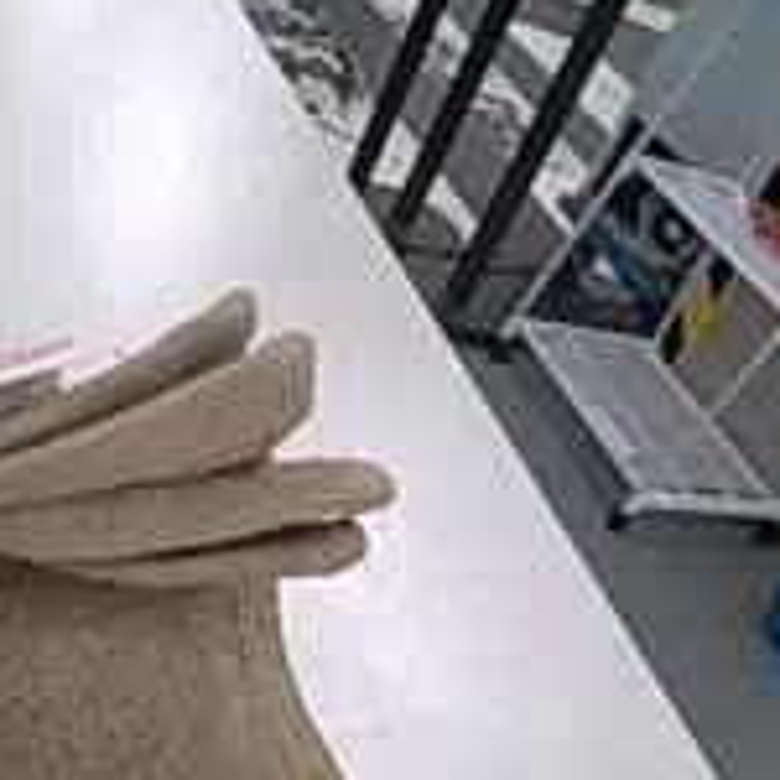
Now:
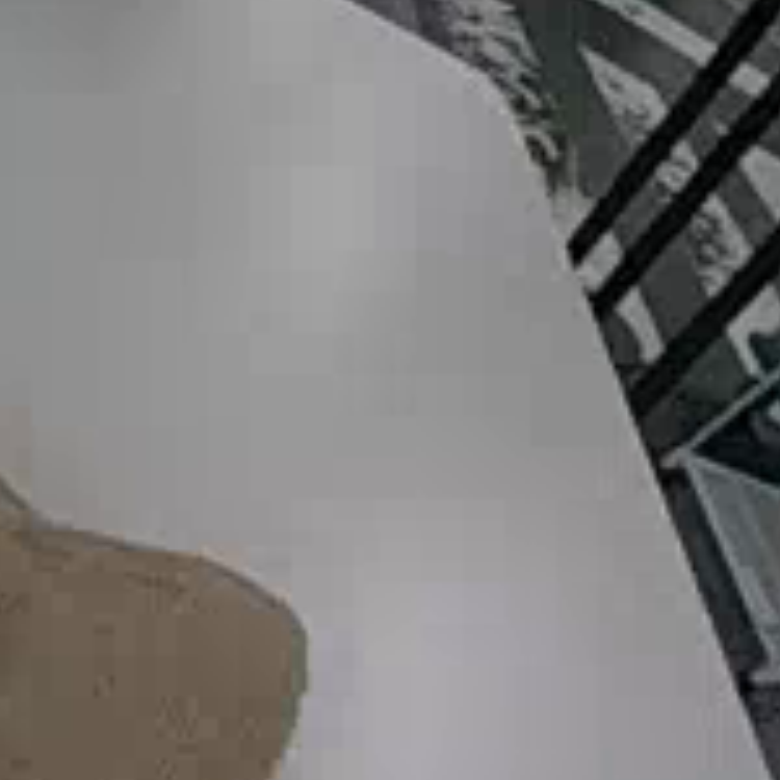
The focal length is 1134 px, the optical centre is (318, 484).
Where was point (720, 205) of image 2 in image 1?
[503, 80]
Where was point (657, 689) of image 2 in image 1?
[404, 411]
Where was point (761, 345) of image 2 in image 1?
[571, 205]
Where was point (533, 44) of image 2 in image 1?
out of view
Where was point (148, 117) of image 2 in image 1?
out of view
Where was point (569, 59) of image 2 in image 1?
out of view
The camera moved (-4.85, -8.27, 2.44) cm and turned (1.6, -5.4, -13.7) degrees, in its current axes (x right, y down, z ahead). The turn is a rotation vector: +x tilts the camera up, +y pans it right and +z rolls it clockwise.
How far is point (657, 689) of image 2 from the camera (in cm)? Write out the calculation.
Same point in image 1: (404, 411)
Lens distortion: small
Without the rotation = (404, 411) rotated by (-1.6, 5.4, 13.7) degrees = (523, 477)
Parallax in y = 477 - 689 = -212 px
Pixels from centre = 477 - 484 = -7 px
Depth = (focal length · move down - pixels from centre · move ahead) / parallax = (1134 · (-8.27) - (-7) · 2.44) / (-212) = (-9378.18 - (-17.08)) / (-212) = -9361.1 / (-212) = 44.2 cm
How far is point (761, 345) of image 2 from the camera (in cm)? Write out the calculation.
Same point in image 1: (571, 205)
Lens distortion: small
Without the rotation = (571, 205) rotated by (-1.6, 5.4, 13.7) degrees = (740, 313)
Parallax in y = 313 - 345 = -32 px
Pixels from centre = 313 - 484 = -171 px
Depth = (focal length · move down - pixels from centre · move ahead) / parallax = (1134 · (-8.27) - (-171) · 2.44) / (-32) = (-9378.18 - (-417.24)) / (-32) = -8960.94 / (-32) = 280.0 cm
